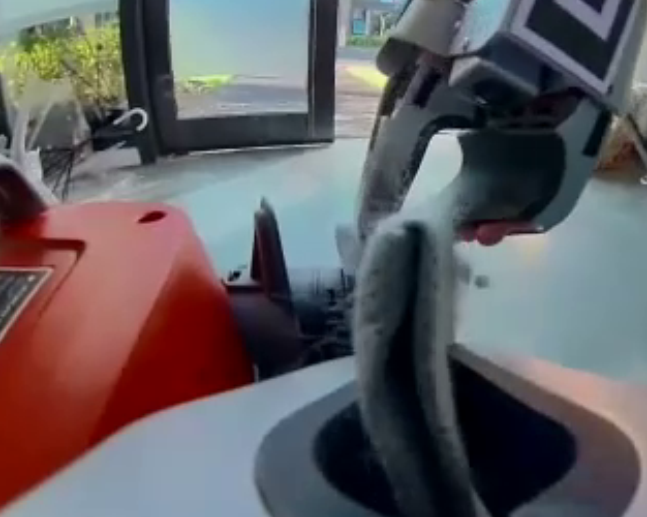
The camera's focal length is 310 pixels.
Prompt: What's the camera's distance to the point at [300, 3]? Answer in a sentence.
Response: From the lens, the point at [300, 3] is about 102.3 cm away.

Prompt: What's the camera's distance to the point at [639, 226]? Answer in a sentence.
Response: From the lens, the point at [639, 226] is about 76.4 cm away.

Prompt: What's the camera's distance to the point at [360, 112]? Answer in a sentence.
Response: From the lens, the point at [360, 112] is about 195.2 cm away.

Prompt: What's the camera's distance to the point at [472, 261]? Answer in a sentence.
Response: From the lens, the point at [472, 261] is about 72.4 cm away.

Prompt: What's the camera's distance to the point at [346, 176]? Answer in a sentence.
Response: From the lens, the point at [346, 176] is about 112.7 cm away.

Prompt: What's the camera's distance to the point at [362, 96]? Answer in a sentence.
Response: From the lens, the point at [362, 96] is about 248.2 cm away.

